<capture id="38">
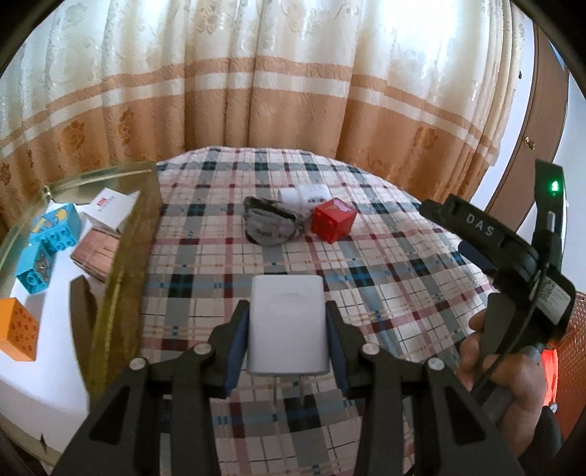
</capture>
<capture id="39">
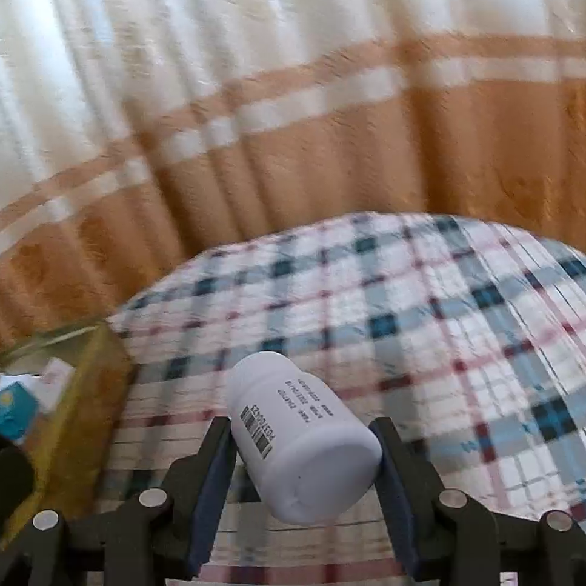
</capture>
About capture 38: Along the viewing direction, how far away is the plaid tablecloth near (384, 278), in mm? 209
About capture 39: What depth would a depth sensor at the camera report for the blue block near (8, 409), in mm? 239
